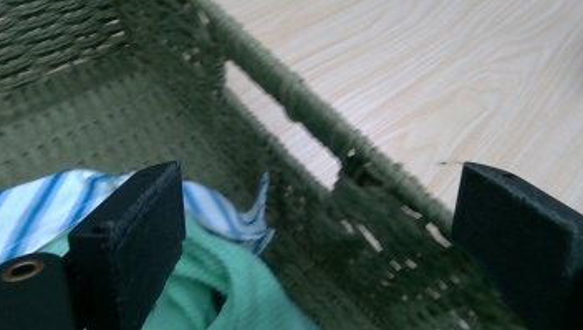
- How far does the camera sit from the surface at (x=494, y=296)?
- 3.7 inches
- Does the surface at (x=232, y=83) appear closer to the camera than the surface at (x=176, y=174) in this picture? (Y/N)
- N
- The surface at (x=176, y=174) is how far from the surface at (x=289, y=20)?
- 11.7 inches
